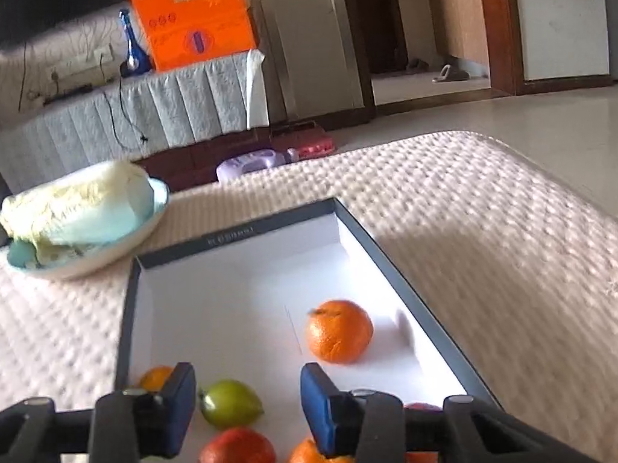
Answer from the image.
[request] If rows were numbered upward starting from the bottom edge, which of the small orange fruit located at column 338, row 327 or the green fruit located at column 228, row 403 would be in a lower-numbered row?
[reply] the green fruit
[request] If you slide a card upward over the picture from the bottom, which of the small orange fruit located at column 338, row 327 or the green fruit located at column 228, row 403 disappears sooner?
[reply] the green fruit
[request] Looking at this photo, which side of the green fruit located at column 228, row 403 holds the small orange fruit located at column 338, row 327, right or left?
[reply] right
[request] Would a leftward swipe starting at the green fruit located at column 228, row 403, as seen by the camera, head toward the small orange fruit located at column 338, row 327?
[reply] no
